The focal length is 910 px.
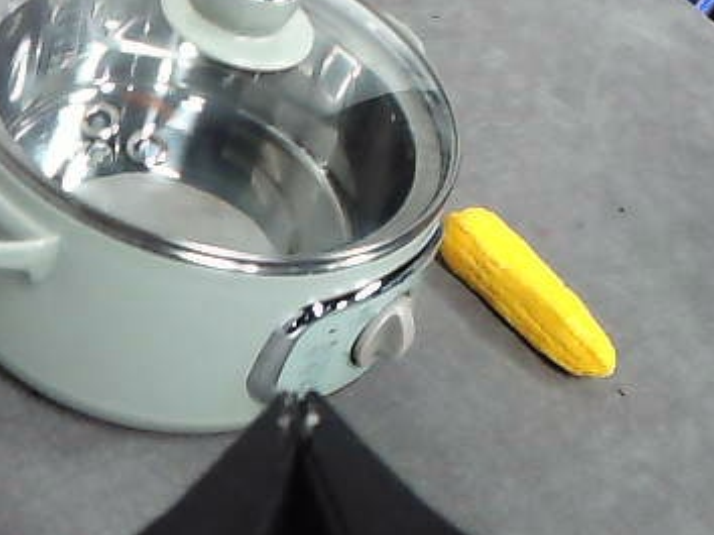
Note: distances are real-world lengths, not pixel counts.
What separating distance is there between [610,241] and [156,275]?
0.422 m

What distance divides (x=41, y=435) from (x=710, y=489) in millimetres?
373

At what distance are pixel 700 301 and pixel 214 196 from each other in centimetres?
35.5

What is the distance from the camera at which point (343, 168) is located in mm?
518

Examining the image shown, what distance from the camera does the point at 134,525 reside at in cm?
40.2

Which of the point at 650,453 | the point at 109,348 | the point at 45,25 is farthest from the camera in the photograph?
the point at 650,453

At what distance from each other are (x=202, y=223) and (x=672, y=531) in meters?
0.306

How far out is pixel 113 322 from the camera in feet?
1.175

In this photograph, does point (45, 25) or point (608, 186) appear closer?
point (45, 25)

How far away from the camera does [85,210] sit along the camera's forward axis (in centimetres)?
33.0

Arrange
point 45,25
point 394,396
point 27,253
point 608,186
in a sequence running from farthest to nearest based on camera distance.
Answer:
point 608,186 > point 394,396 > point 45,25 > point 27,253

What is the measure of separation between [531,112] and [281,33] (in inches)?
15.92

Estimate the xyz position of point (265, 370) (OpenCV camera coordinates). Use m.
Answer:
(-0.039, 0.044, 0.388)

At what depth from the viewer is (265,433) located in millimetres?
115

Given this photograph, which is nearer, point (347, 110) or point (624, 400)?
point (347, 110)

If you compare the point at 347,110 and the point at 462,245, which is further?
the point at 462,245

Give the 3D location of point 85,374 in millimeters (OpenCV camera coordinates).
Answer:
(-115, 45, 382)

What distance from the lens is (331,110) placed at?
20.17 inches

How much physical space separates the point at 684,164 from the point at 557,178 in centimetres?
14.4

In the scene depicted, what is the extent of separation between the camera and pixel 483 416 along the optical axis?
0.519 meters

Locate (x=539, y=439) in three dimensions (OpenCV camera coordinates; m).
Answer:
(0.101, 0.096, 0.523)

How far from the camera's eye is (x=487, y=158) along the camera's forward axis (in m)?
0.690

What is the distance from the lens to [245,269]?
344 millimetres
